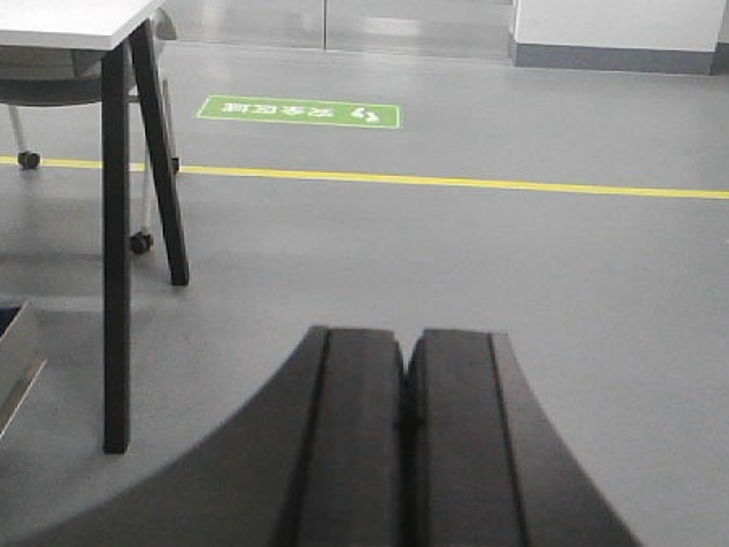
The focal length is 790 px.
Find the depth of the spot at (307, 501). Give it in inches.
3.1
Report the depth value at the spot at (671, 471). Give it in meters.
1.443
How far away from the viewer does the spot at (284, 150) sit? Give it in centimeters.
274.7
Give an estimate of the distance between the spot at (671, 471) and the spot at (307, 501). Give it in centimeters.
150.7
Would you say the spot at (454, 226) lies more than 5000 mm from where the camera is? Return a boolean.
False
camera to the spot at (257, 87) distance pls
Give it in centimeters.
339.1
